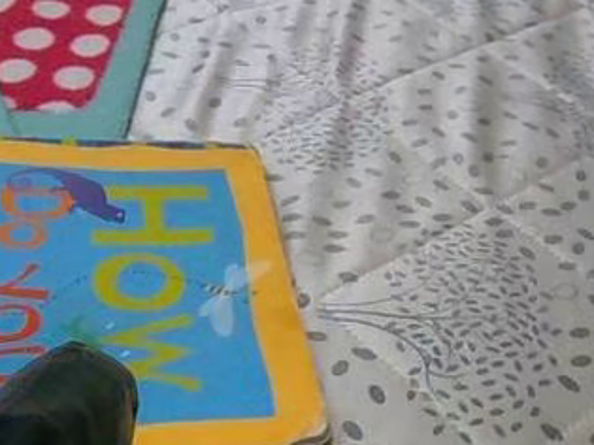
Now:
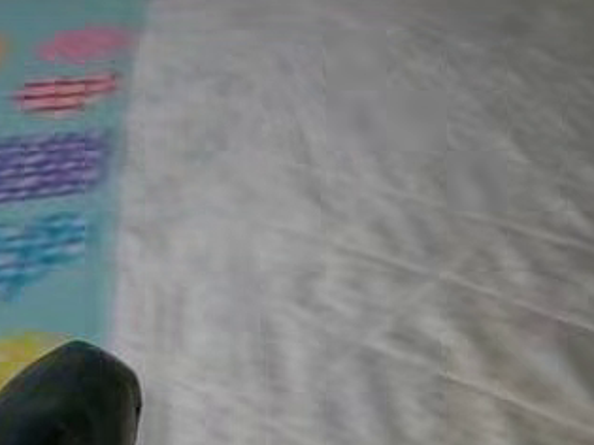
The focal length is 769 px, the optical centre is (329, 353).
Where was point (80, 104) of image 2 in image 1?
out of view
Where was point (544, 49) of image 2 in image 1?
out of view
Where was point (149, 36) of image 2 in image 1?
out of view
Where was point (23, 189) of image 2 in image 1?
out of view
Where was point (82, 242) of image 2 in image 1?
out of view
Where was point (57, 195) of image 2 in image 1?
out of view
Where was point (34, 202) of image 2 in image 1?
out of view
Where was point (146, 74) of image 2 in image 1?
out of view
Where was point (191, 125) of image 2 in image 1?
out of view
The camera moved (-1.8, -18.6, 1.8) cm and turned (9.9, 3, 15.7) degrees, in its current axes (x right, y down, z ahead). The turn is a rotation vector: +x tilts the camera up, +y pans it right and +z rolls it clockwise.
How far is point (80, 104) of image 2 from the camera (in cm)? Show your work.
In image 1: out of view, so can't triangulate
Estimated depth ~ 86.1 cm
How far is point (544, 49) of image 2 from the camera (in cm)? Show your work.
In image 1: out of view, so can't triangulate
Estimated depth ~ 94.2 cm
